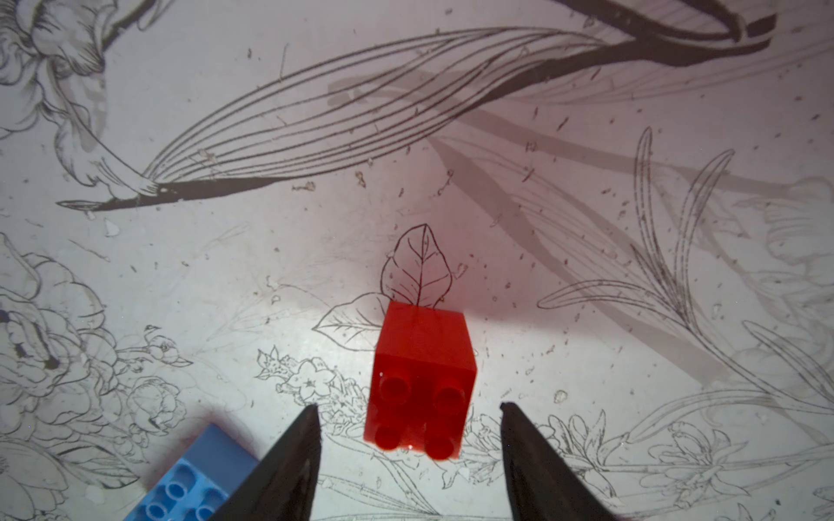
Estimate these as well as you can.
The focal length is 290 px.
Looking at the picture, what's the actual width of the short red brick at (421,379)? Roughly is fine. Tell me briefly.
Answer: 3 cm
Is the long blue brick at (190,483) or is the short red brick at (421,379) the farther one from the camera? Tell me briefly.
Answer: The long blue brick, I'd say.
